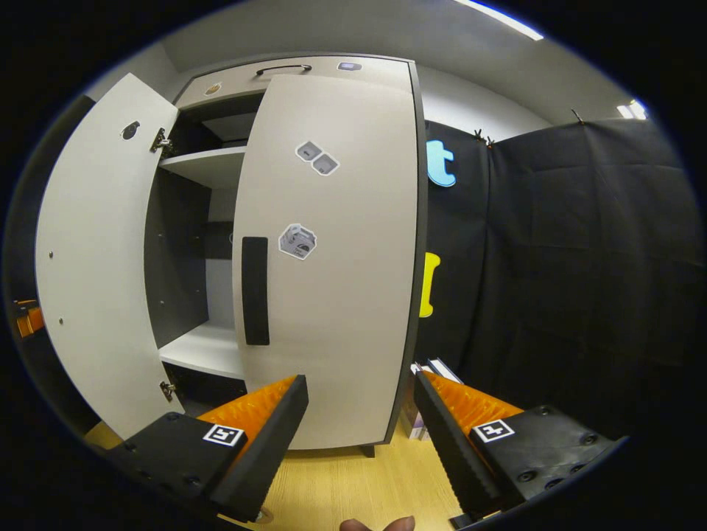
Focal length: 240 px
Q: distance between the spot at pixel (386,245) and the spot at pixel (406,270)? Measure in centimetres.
Roughly 5.1 cm

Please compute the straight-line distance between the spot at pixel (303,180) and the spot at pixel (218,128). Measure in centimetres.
Roughly 45.4 cm

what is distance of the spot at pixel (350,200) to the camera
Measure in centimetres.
Roughly 31.0 cm

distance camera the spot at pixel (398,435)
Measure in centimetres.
Roughly 51.3 cm

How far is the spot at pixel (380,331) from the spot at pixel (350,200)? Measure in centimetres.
Roughly 21.6 cm

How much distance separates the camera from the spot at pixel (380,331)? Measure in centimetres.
Roughly 33.5 cm

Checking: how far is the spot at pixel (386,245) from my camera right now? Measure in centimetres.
Roughly 32.4 cm

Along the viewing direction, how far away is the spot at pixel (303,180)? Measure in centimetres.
Roughly 29.5 cm

